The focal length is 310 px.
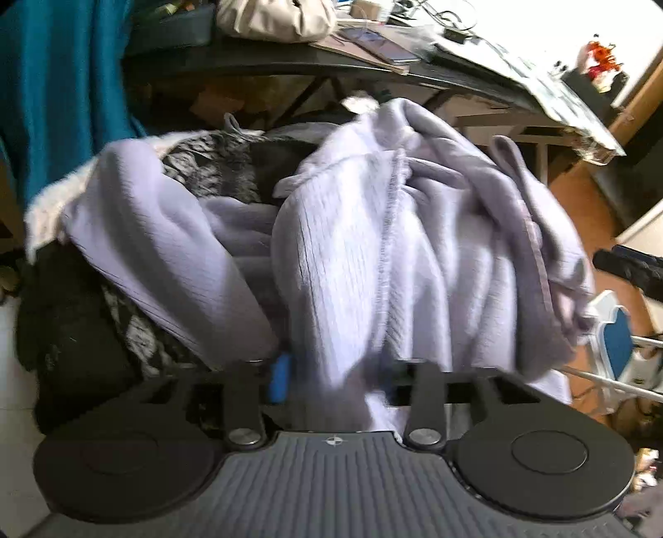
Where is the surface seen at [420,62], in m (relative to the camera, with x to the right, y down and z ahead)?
(0.171, -0.430, 0.489)

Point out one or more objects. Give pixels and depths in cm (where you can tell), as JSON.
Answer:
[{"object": "teal curtain", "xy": [54, 83]}, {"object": "orange-brown floor", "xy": [580, 194], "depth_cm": 207.0}, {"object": "black garment", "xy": [70, 331], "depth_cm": 19.5}, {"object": "beige bag", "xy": [273, 16], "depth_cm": 33.9}, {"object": "lilac ribbed-knit garment", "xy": [373, 257], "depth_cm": 14.2}, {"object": "black-and-white patterned garment", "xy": [216, 174], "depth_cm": 29.1}]

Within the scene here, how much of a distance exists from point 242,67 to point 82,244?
342 mm

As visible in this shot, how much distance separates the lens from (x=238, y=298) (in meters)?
0.168

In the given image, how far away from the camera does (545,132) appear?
1.345 meters

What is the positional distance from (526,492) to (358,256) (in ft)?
0.375

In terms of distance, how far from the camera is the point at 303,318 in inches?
4.90

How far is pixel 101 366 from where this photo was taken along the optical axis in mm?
190

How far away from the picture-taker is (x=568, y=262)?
0.165 metres

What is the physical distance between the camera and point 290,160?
1.008ft

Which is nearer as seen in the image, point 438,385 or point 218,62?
point 438,385

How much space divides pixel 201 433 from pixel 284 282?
0.084 meters

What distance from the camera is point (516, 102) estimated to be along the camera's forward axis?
573 mm

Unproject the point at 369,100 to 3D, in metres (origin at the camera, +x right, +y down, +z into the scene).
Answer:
(0.068, -0.343, 0.522)

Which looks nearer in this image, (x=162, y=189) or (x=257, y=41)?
(x=162, y=189)

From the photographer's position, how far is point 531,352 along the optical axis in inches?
6.55

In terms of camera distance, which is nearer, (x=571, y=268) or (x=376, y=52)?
(x=571, y=268)

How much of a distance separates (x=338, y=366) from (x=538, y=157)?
2010 millimetres
